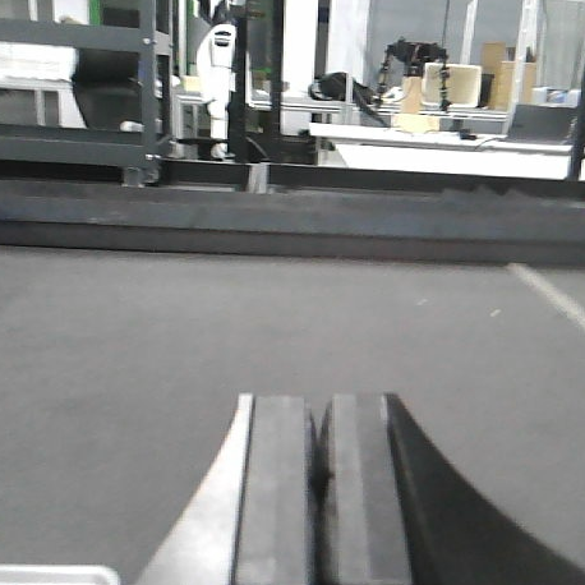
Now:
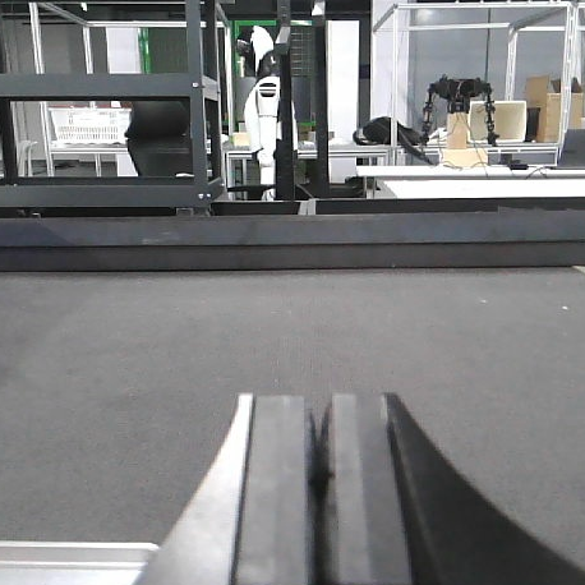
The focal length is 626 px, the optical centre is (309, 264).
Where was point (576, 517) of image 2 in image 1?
hidden
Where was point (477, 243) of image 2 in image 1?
[420, 238]
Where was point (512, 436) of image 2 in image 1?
hidden
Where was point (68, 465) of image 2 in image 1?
[18, 478]
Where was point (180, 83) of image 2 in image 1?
[130, 37]
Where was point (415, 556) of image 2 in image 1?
on the gripper
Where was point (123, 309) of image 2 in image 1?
[69, 295]
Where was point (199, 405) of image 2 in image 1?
[147, 412]
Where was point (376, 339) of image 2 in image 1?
[318, 341]
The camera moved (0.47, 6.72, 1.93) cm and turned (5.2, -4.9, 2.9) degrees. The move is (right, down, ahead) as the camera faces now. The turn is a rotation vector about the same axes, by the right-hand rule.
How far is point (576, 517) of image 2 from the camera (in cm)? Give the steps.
Match in image 1: hidden, so can't triangulate
Depth ≈ 37.6 cm
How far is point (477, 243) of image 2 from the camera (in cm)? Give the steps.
Match in image 1: (420, 238)
Lens distortion: small
With the camera's turn undone = (420, 238) rotated by (-5.2, 4.9, -2.9) degrees = (476, 288)
Shift in y = 288 - 243 = 45 px
Pixels from centre = 288 - 264 = 24 px
Depth = (focal length × move down - pixels from centre × move ahead) / shift = (626 × 6.72 - 24 × 1.93) / 45 = (4206.72 - 46.32) / 45 = 4160.4 / 45 = 92.5 cm
